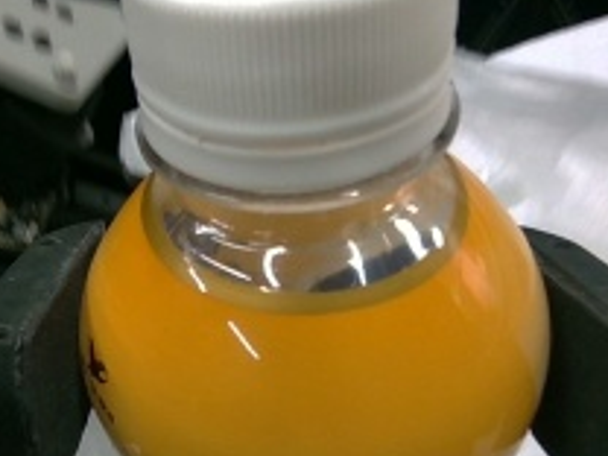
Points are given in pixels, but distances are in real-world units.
- how far is it point (51,200) to point (387,451)
- ~15.4 cm
- Point (51,200) is less than 10 cm from camera, true? (yes/no)
- No
- Let me know the depth of the bottle seen at (314,372).
- ~6.6 cm
- Tell me the distance between the camera and point (311,191).
- ~6.1 cm
- distance camera point (387,451)
- ~6.6 cm
- From the viewpoint of this shot, is point (343,355) under 11 cm away? (yes/no)
- Yes
